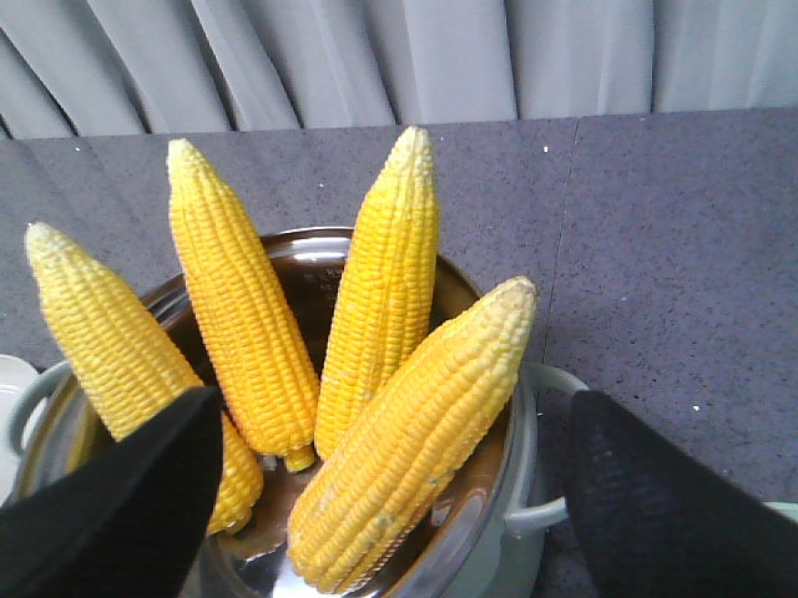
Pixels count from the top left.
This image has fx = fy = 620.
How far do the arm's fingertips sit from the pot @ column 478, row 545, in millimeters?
145
